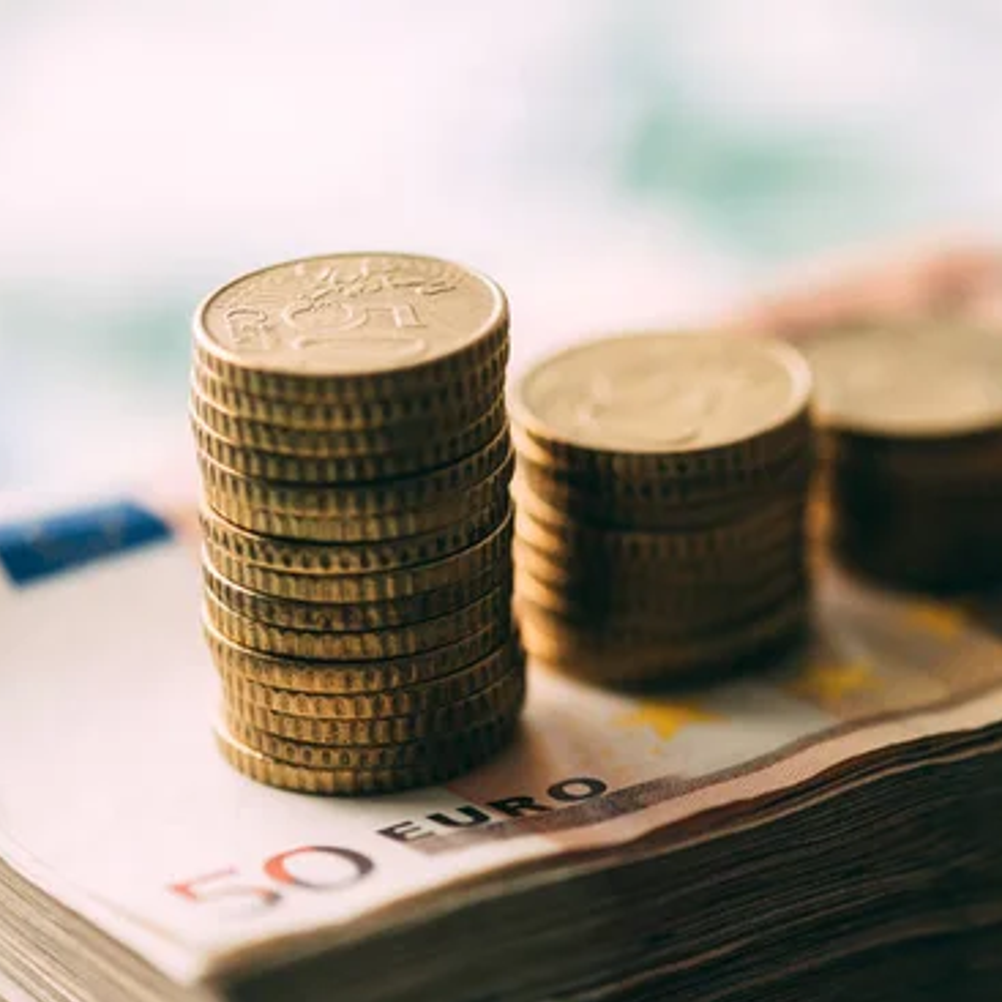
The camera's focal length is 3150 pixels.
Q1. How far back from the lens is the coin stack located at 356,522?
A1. Around 24.0 cm.

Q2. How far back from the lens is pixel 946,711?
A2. Around 26.4 cm.

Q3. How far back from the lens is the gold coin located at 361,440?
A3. Around 23.7 cm.

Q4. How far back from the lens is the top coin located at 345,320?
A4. Around 24.6 cm.

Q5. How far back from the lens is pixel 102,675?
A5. Around 27.2 cm.

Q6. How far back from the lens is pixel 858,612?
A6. Around 28.5 cm.

